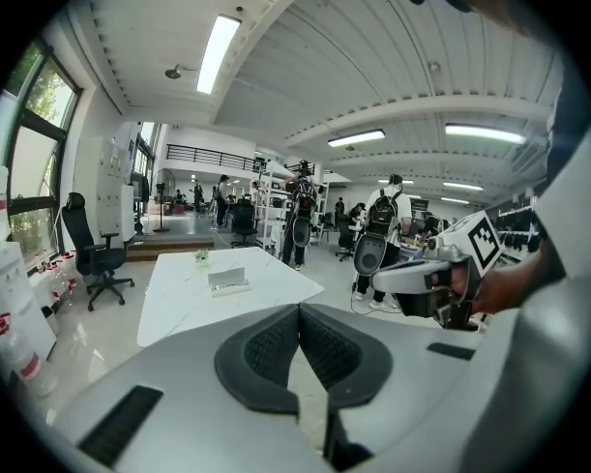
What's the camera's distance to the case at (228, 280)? 598 millimeters.
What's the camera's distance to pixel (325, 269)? 2780 millimeters.
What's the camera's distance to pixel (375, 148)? 3212 millimeters.
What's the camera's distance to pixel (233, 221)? 3267 millimeters.
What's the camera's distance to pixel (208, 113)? 2194 millimeters.
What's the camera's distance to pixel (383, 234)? 1358 millimeters.
